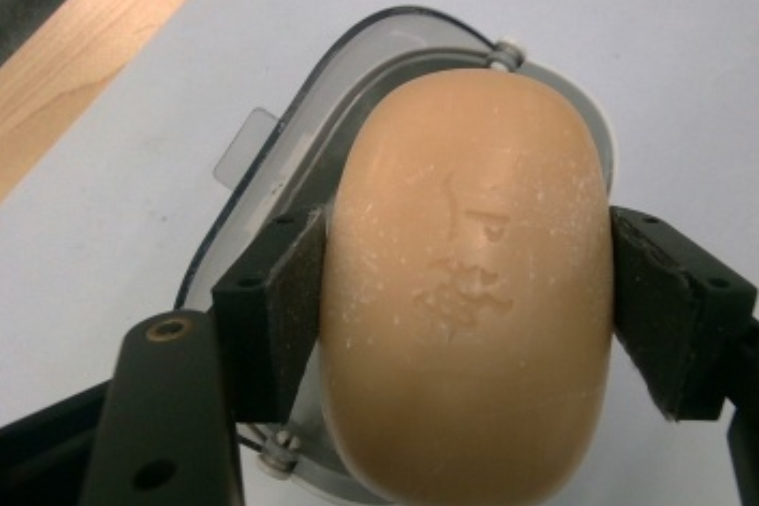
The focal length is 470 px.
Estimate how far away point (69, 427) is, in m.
0.064
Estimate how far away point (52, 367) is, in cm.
16.7
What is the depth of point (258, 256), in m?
0.081
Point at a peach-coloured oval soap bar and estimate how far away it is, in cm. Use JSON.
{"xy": [466, 322], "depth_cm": 7.9}
